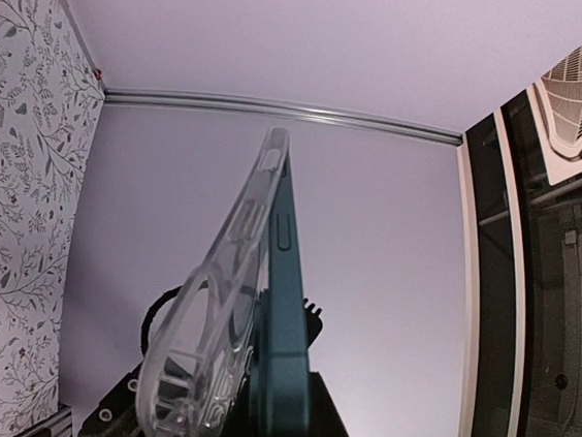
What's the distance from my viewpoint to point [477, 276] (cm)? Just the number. 240.3
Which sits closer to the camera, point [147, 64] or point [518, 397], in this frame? point [147, 64]
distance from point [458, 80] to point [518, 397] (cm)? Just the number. 188.7
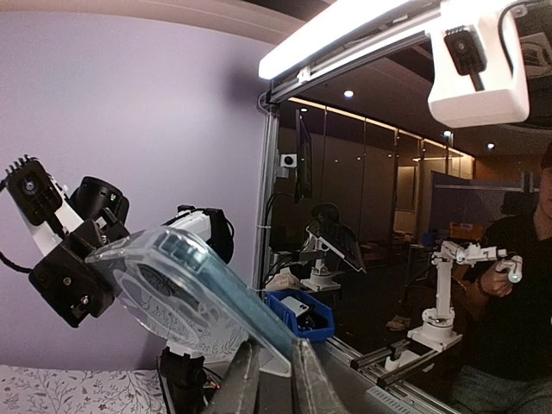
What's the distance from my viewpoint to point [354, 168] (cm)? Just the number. 418.5
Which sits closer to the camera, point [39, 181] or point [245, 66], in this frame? point [39, 181]
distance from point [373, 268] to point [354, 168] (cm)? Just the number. 165.4
